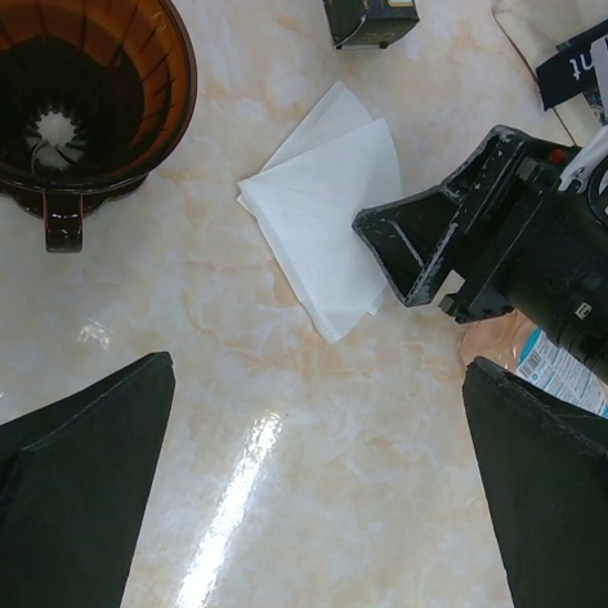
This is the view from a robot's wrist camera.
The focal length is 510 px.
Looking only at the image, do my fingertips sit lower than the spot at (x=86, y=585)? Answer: No.
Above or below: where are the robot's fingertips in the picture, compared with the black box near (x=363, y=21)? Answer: Below.
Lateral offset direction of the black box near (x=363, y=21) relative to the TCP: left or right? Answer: Right.
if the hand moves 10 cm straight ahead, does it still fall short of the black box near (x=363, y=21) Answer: Yes.
